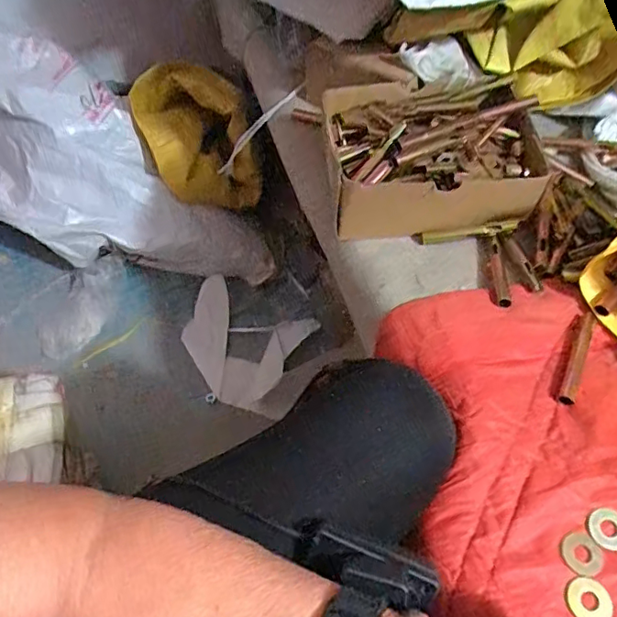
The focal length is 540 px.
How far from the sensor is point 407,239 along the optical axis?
0.524 meters

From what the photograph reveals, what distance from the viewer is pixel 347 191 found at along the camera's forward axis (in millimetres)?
485

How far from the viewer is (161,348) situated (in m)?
0.960

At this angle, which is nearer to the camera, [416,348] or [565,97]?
[416,348]

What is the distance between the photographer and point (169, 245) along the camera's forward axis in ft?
3.275

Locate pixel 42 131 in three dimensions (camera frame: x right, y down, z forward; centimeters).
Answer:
(-41.7, -27.8, 85.3)

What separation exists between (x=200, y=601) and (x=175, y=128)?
0.881m

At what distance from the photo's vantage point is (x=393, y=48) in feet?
1.971

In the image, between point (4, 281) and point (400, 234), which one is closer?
point (400, 234)

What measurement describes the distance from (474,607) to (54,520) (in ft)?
0.784

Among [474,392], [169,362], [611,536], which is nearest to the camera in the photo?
[611,536]

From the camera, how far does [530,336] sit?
0.432m

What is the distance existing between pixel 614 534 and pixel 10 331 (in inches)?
37.19

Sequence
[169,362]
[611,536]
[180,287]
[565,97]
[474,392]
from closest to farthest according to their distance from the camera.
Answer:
[611,536], [474,392], [565,97], [169,362], [180,287]

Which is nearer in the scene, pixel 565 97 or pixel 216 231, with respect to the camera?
pixel 565 97

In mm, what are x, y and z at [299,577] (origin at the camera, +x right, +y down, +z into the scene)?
(-5, 134, 272)

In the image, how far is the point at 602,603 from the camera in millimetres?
317

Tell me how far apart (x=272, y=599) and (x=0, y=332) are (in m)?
0.867

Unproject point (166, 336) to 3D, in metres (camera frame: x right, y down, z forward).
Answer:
(-0.256, 0.049, 0.980)

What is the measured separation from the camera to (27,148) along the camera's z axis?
2.895 ft

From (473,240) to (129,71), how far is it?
104.8 centimetres

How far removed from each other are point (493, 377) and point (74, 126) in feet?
2.786

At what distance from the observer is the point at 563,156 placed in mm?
590
